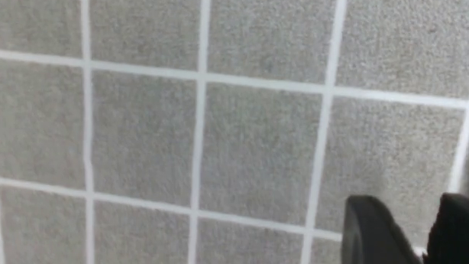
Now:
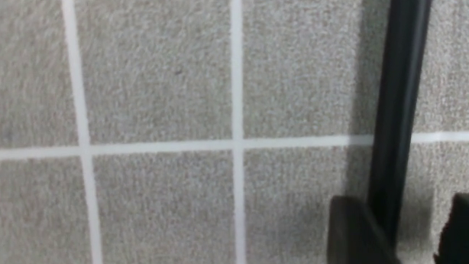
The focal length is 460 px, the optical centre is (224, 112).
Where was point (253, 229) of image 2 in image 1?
[468, 187]
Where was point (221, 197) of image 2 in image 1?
[444, 152]
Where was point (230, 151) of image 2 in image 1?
[463, 110]
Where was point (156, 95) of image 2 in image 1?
[405, 49]
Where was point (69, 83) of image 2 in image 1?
[330, 30]
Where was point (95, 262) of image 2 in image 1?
[312, 188]
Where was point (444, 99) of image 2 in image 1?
out of view
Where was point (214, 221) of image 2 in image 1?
[430, 173]
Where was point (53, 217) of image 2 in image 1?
[286, 142]
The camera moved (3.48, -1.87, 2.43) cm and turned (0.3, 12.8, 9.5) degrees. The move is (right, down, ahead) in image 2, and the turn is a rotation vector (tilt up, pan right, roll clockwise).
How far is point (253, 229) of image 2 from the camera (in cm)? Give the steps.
Same point in image 1: (468, 187)
Lens distortion: small
With the camera's turn undone = (468, 187) rotated by (-0.3, -12.8, -9.5) degrees = (357, 153)
Disparity in x = 357 - 253 = 104 px
Pixels from centre = 357 - 224 = 133 px
Depth = (focal length * move right - pixels from centre * move ahead) / disparity = (460 * 3.48 - 133 * 2.43) / 104 = (1600.8 - 323.19) / 104 = 1277.61 / 104 = 12.3 cm
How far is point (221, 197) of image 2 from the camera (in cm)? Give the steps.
Same point in image 1: (444, 152)
Lens distortion: small
With the camera's turn undone = (444, 152) rotated by (-0.3, -12.8, -9.5) degrees = (332, 125)
Disparity in x = 332 - 221 = 111 px
Pixels from centre = 332 - 224 = 108 px
Depth = (focal length * move right - pixels from centre * move ahead) / disparity = (460 * 3.48 - 108 * 2.43) / 111 = (1600.8 - 262.44) / 111 = 1338.36 / 111 = 12.1 cm
